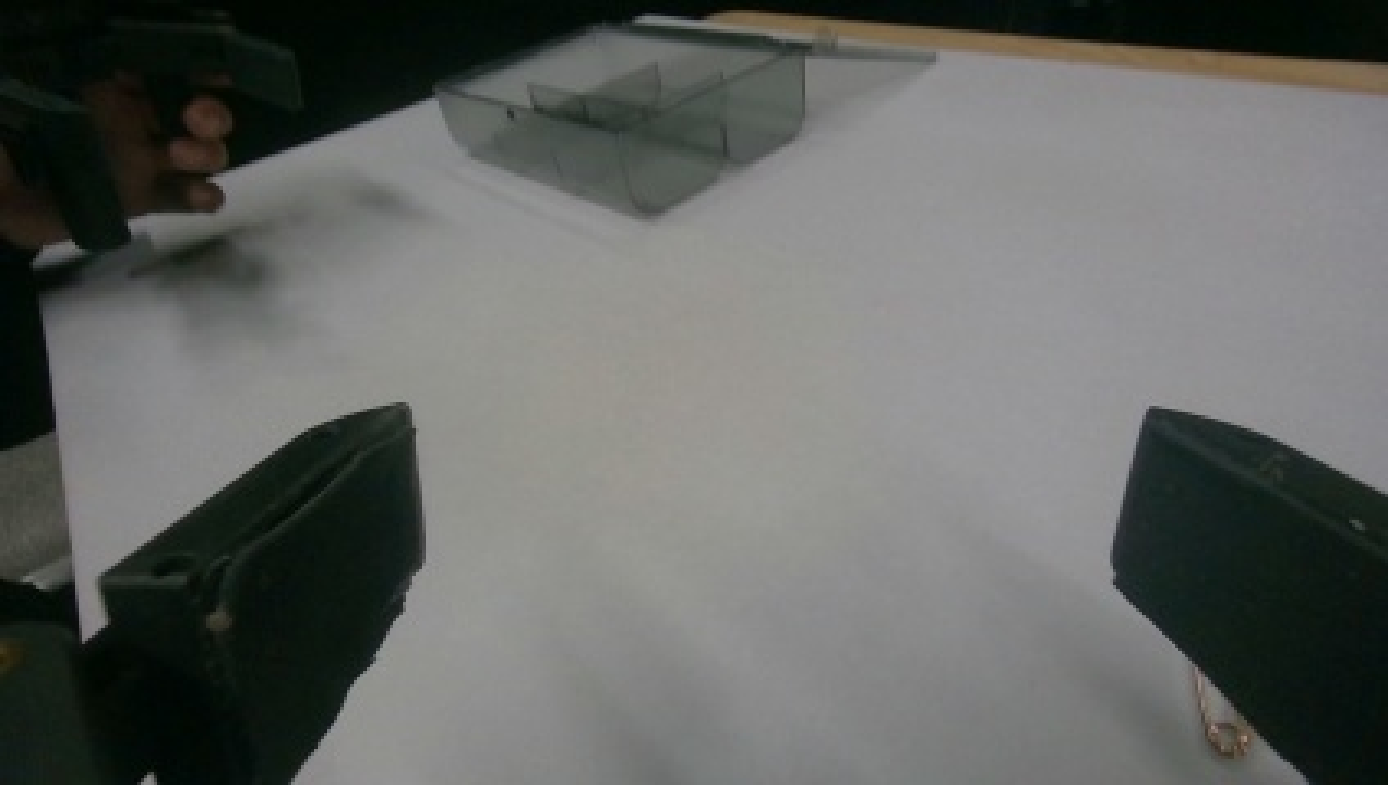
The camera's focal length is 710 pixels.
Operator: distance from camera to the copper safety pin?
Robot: ~130 mm.
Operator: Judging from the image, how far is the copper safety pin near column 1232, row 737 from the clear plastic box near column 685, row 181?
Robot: ~284 mm.
